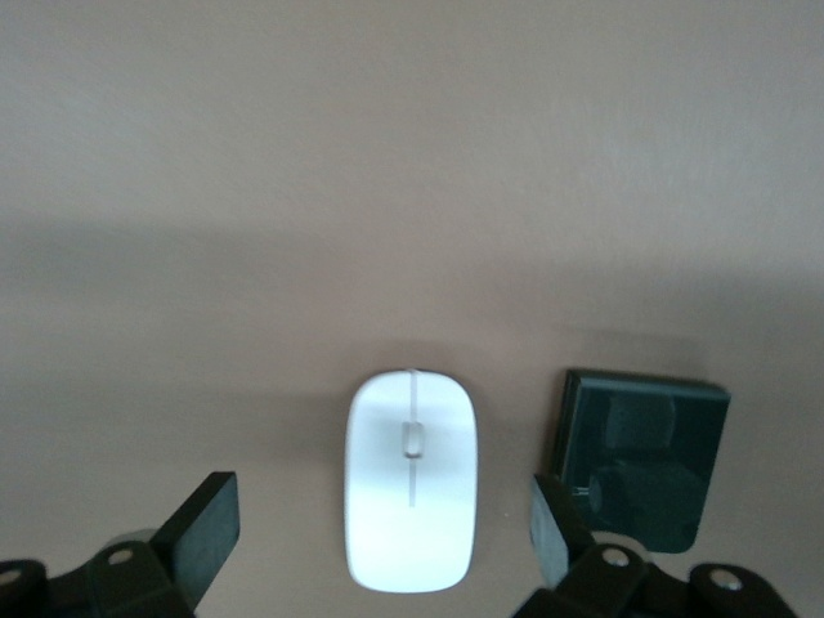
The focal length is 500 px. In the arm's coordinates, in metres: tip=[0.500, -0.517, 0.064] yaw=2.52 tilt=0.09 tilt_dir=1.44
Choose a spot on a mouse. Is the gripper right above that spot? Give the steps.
Mouse: at (410, 492)
Where the gripper would land: (386, 446)
Error right in the image ≈ 0.010 m
Error up in the image ≈ -0.020 m
Image right, in the arm's axes = (cos(yaw), sin(yaw)) = (cos(2.52), sin(2.52)) = (-0.813, 0.582)
Image up, in the arm's axes = (-sin(yaw), cos(yaw)) = (-0.582, -0.813)
Move = error right × image right + error up × image up = 0.010 × (-0.813, 0.582) + (-0.020) × (-0.582, -0.813) = (0.004, 0.022) m
Target = tip + move = (0.500, -0.517) + (0.004, 0.022) = (0.504, -0.495) m
Distance to move = √(0.004² + 0.022²) = 0.022 m
Lined up (within 0.02 m)? 0.022 ≥ 0.02, so no
